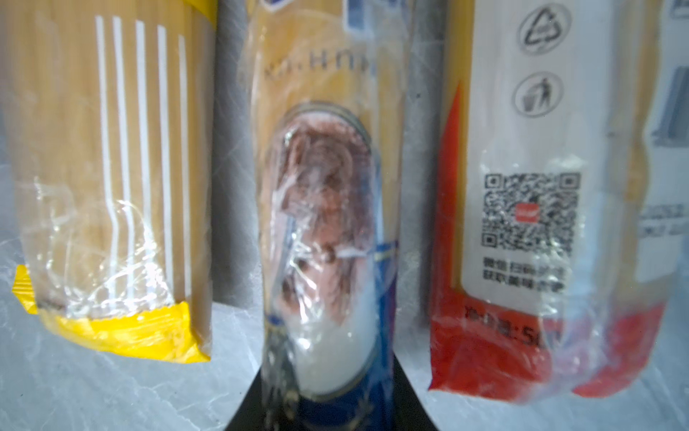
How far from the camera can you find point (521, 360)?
8.1 centimetres

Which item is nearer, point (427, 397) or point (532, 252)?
point (532, 252)

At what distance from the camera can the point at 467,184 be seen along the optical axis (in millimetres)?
80

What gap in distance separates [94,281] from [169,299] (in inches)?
0.97

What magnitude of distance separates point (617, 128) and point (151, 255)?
5.86 inches

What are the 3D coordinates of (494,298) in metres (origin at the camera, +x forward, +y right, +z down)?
(0.080, 0.052, 0.027)

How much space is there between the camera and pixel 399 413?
6.3cm

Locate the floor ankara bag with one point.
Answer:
(324, 186)

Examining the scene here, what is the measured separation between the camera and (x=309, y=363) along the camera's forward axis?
0.053m

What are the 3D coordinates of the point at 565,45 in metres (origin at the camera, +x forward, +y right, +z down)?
(0.065, 0.062, -0.042)

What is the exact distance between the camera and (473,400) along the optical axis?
0.122m

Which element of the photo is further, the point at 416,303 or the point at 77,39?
the point at 416,303

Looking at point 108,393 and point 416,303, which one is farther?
point 108,393

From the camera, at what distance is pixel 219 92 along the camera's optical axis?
0.347 feet

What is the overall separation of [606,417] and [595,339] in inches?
3.54

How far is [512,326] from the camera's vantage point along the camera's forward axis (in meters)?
0.079

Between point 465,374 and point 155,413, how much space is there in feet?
0.548

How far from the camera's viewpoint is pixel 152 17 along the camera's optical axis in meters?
0.075
